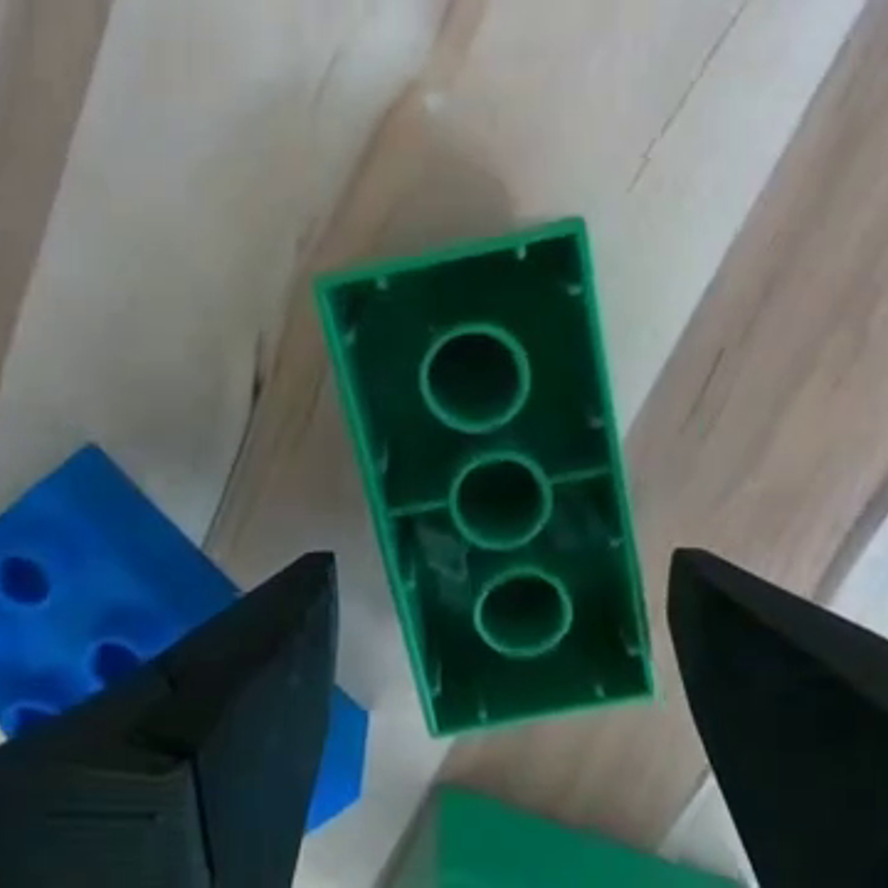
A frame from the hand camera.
Held up as a printed transparency and seen from its printed side, which side of the blue block located at [80, 588] would the green studded plastic brick located at [462, 334] be on, right or left?

right

If the green studded plastic brick located at [462, 334] started tipping sideways toward the blue block located at [80, 588], which side of the green studded plastic brick located at [462, 334], right or left as the camera sees it, would need a brace?

left

If you read the image row by row starting at the bottom edge, which of the green block located at [484, 847] or the blue block located at [80, 588] comes up first?

the green block

